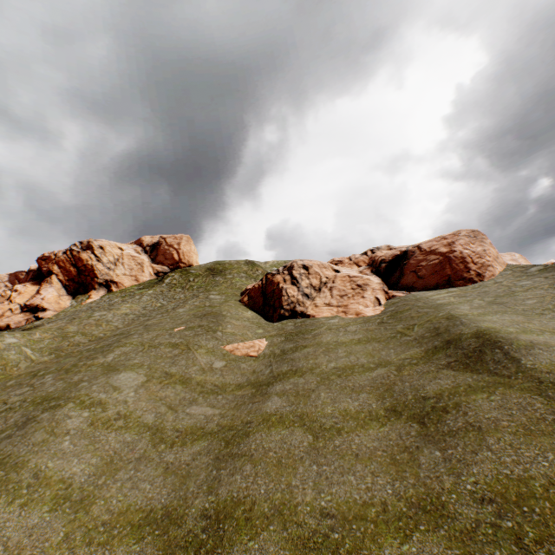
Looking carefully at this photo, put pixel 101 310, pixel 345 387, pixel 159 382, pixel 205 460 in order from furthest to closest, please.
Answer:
pixel 101 310, pixel 159 382, pixel 345 387, pixel 205 460

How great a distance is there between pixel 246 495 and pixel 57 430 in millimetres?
8543

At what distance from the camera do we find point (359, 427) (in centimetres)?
834

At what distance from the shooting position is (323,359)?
1345cm

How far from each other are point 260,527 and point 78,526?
5.01 meters

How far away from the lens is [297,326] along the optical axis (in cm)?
2092

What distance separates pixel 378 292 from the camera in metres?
22.8

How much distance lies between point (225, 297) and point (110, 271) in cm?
2739

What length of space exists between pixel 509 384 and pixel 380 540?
560cm

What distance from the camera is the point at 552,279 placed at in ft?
52.2

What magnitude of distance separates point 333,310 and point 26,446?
19.1m

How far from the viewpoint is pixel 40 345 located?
23.5 m

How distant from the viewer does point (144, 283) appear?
47469 mm

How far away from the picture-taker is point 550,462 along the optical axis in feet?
17.6

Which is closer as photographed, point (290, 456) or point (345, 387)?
point (290, 456)

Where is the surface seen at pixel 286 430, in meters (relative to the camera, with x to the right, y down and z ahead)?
(0.29, 4.94, 8.96)

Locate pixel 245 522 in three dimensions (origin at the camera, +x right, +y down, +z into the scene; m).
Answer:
(-0.71, 5.47, 6.20)

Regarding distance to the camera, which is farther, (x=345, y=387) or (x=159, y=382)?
(x=159, y=382)

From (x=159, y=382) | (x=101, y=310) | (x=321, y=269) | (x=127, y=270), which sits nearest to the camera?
(x=159, y=382)

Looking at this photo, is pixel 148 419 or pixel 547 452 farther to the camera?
pixel 148 419

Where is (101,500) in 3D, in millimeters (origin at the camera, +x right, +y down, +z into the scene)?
(-5020, 6384, 7934)

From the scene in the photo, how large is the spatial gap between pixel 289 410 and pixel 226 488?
10.9 feet

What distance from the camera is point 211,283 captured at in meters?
41.7
